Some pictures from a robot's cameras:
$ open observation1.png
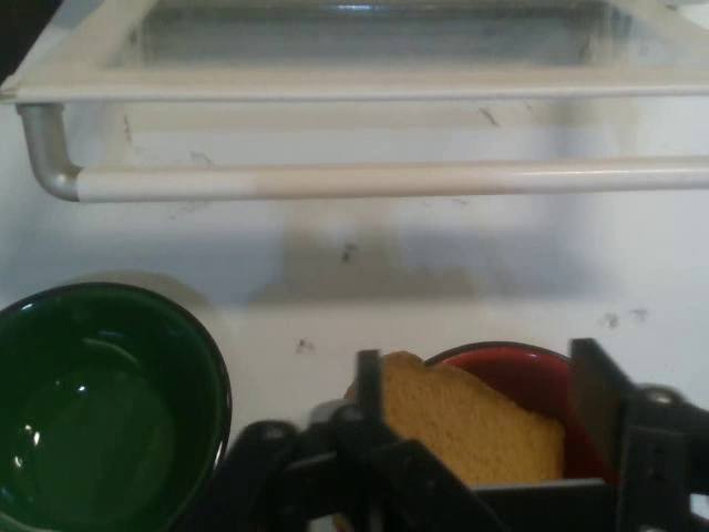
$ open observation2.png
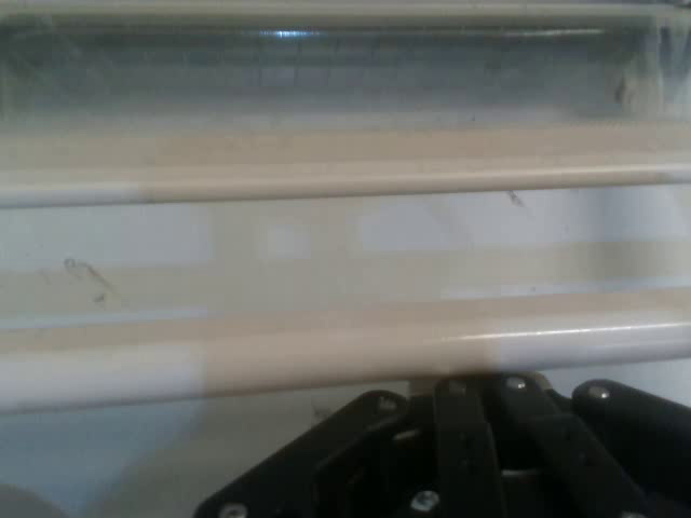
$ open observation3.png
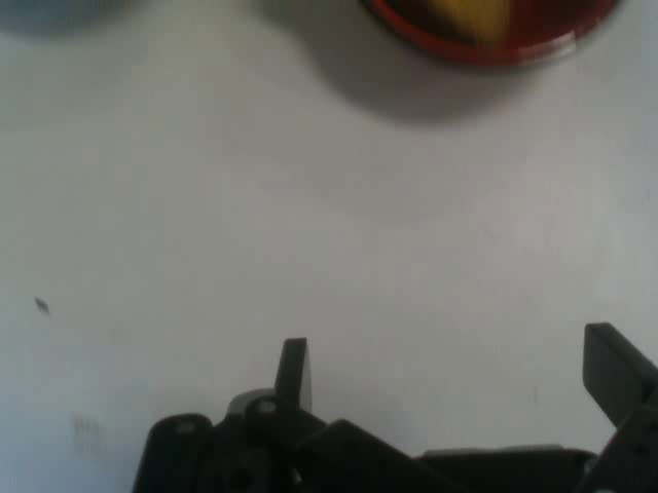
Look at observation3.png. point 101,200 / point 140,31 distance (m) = 0.086
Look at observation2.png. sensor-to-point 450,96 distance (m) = 0.388
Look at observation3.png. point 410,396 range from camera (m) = 0.282
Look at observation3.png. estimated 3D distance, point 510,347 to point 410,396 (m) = 0.051
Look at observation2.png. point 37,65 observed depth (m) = 0.361
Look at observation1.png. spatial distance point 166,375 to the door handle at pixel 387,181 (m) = 0.170
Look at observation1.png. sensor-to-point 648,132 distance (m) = 0.515
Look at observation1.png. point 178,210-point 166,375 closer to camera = point 166,375
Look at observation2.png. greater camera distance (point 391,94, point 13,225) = point 391,94
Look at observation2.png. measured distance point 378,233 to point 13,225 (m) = 0.179
